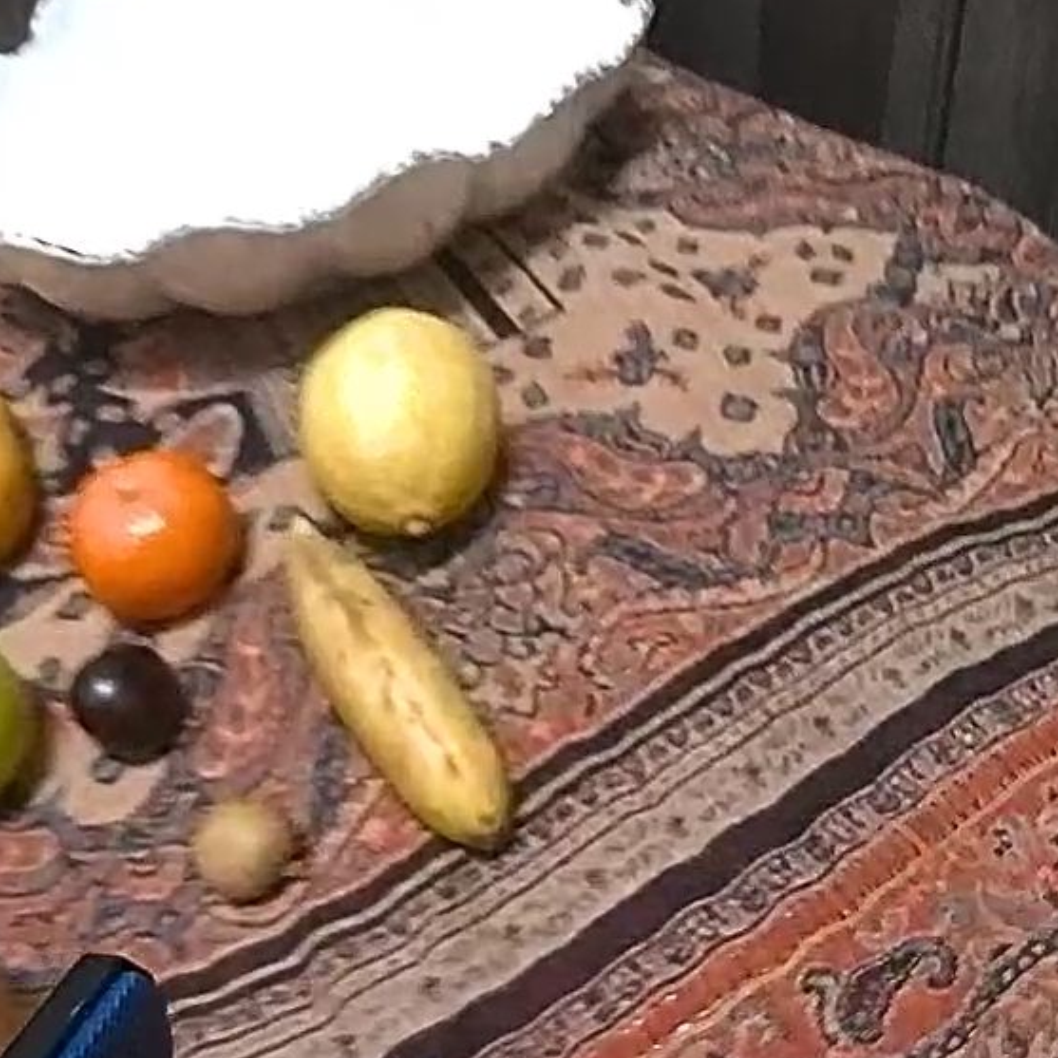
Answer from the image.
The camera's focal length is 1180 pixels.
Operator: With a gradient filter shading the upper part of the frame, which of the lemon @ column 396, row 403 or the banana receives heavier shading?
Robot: The lemon.
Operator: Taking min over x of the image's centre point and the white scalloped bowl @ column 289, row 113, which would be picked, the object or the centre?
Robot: The object.
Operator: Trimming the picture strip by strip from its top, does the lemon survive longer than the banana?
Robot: No.
